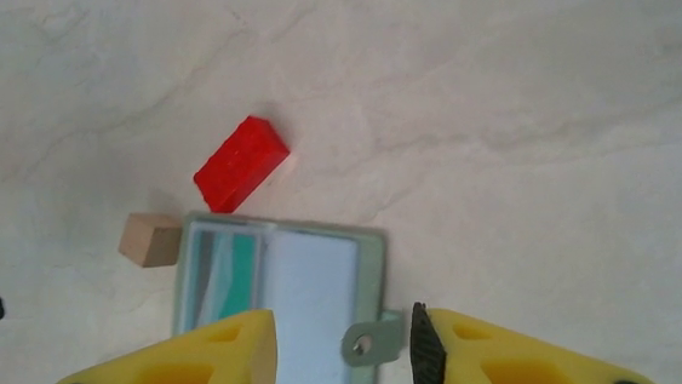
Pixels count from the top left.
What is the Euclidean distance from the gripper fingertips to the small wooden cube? 26.4 centimetres
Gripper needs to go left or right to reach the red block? Left
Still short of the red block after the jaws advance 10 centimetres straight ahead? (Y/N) Y
